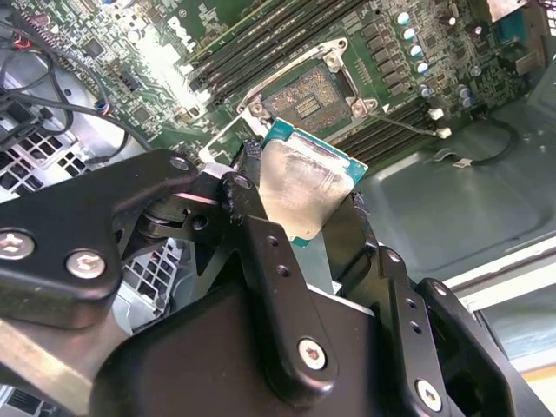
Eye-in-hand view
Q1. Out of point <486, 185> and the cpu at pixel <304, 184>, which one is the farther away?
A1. Point <486, 185>

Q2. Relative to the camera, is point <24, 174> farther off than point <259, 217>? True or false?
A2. True

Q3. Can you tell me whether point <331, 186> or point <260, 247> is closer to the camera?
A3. Point <260, 247>

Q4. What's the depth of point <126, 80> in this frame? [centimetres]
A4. About 27.6 centimeters

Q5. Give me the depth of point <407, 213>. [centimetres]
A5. About 27.3 centimeters

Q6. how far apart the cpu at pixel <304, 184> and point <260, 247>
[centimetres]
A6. About 6.7 centimeters

